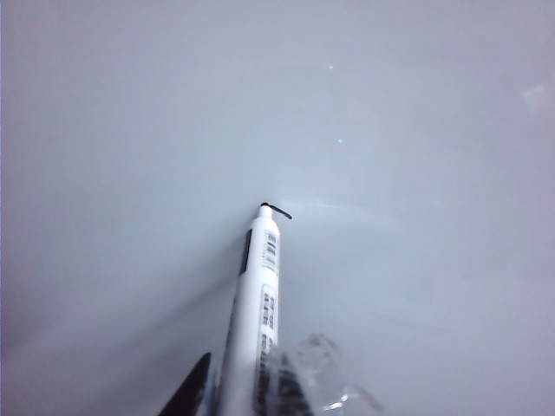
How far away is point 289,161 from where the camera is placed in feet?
0.632

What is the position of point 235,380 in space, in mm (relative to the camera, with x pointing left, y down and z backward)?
(11, 42, -96)

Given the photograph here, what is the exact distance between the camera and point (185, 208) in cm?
20.8

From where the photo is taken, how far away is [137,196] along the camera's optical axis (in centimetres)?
20.9

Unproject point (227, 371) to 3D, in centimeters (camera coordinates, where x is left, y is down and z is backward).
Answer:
(1.4, 4.2, -10.0)

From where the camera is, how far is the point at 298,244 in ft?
0.651

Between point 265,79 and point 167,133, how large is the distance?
5.7cm

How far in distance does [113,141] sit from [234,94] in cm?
6.8

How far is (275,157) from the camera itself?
0.636ft

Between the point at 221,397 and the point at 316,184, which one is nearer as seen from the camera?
the point at 221,397

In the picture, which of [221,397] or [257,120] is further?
[257,120]

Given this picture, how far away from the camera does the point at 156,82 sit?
0.196m

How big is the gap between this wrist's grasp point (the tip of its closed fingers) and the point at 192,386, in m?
0.016

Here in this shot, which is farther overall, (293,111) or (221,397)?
(293,111)

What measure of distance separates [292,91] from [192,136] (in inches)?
2.17

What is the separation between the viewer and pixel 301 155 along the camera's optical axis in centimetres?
19.1

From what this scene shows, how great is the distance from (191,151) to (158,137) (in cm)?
1.8

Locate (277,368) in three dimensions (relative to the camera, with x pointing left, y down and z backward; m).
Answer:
(0.001, 0.040, -0.098)

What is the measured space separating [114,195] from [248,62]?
9.9 cm

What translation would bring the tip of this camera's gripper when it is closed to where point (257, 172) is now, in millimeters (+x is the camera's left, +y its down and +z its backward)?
(3, -55, -102)

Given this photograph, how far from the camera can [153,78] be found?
0.641ft

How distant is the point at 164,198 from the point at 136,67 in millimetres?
66

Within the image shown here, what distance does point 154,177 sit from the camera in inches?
8.11
